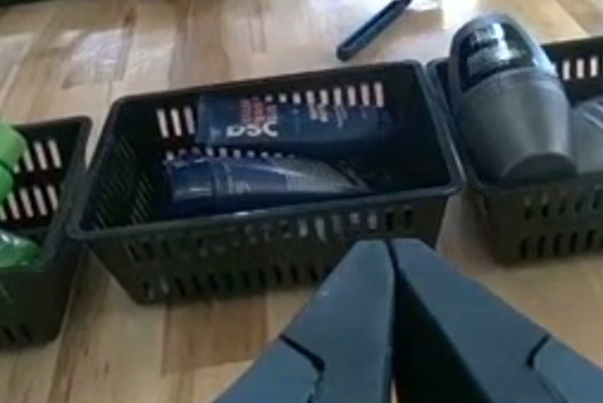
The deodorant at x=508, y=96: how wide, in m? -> 0.044m.
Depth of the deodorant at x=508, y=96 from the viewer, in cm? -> 30.0cm.
